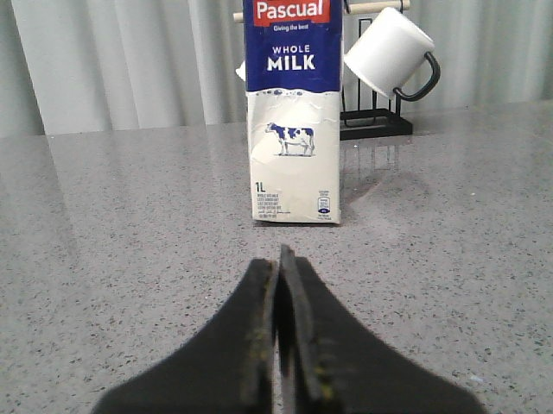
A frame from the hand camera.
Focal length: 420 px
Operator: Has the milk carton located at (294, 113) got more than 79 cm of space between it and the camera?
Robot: no
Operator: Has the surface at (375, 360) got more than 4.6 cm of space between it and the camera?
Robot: yes
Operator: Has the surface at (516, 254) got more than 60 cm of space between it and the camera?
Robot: no
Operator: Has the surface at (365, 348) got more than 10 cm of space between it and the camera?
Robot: no
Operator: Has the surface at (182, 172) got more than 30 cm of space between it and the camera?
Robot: yes
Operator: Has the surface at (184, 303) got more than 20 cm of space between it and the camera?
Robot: yes
